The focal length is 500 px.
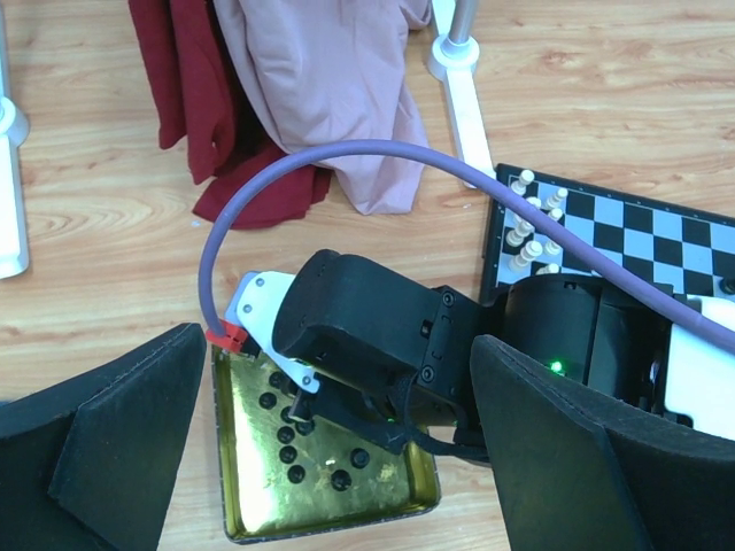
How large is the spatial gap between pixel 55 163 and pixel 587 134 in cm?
60.3

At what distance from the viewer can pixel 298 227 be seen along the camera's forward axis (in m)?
0.517

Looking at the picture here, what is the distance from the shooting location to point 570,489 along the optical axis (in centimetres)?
8.8

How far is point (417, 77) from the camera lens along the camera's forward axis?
603 mm

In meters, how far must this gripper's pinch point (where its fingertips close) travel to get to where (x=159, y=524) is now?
0.066

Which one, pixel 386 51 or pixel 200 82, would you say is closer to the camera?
pixel 200 82

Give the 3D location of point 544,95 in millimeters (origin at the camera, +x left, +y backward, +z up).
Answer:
(-215, -617, 219)

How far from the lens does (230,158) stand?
19.79 inches

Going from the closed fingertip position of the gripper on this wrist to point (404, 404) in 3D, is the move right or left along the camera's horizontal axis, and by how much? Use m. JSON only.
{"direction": "right", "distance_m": 0.026}

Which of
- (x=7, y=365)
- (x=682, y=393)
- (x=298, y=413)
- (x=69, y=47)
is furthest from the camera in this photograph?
(x=69, y=47)

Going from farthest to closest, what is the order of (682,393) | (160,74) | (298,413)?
(160,74)
(298,413)
(682,393)

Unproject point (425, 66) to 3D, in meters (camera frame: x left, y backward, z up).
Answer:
(-0.070, -0.611, 0.256)

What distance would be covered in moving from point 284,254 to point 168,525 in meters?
0.267

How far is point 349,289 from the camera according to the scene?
0.210 meters

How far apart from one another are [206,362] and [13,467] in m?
0.409

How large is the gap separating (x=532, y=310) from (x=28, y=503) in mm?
187

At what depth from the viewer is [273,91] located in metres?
0.372

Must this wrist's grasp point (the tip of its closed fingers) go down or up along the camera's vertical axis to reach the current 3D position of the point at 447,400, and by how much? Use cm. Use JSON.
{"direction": "down", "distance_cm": 3.5}

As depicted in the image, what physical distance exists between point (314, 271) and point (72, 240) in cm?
36.4

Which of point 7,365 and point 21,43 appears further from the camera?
point 21,43

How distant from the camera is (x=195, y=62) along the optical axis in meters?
0.337

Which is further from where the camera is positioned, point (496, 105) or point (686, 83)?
point (686, 83)

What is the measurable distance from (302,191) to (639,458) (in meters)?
0.461

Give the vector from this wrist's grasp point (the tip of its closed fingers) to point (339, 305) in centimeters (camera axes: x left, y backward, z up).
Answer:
(0.2, -5.8, 0.7)

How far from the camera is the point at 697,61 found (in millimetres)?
666

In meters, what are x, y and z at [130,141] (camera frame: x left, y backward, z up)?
(0.261, -0.530, 0.147)

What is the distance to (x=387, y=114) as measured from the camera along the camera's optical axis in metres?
0.538
